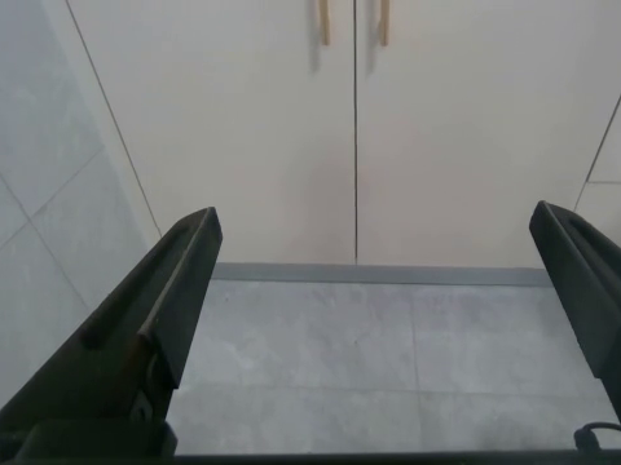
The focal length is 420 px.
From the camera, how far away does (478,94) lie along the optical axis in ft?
2.087

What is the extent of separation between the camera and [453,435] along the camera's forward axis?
2.333 feet

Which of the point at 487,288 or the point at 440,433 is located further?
the point at 487,288

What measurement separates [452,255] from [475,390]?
0.275 metres

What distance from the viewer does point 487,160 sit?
70.9cm

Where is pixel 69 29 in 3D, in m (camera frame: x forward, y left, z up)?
(0.656, 0.362, 0.307)

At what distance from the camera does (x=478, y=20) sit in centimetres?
56.7

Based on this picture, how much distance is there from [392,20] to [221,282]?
0.729 metres

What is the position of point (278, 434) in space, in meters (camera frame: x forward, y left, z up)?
(0.743, 0.056, -0.362)

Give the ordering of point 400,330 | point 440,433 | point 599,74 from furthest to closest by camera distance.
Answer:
point 400,330 → point 440,433 → point 599,74

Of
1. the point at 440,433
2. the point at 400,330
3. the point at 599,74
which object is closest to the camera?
the point at 599,74

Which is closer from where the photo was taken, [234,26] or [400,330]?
[234,26]

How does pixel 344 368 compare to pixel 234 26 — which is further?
pixel 344 368

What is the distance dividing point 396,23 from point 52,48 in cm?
51.3

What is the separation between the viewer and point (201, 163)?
787mm

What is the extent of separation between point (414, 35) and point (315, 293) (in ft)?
2.044

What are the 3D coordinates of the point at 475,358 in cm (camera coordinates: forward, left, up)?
(82.4, -33.8, -25.9)

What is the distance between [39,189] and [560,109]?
80.6 centimetres

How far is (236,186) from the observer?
81.3 centimetres

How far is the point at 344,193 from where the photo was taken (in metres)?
0.793

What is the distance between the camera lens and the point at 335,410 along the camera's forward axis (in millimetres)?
770

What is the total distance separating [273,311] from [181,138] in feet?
1.437

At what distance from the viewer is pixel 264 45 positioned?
63.3cm
